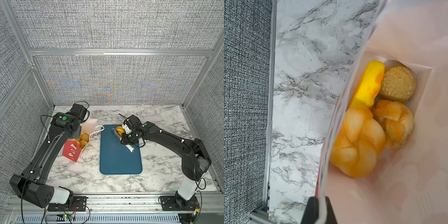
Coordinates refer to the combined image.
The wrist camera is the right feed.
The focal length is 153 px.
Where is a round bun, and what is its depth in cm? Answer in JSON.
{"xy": [397, 84], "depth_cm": 20.7}
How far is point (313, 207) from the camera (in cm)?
8.2
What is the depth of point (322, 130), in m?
0.354
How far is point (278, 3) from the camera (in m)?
0.396
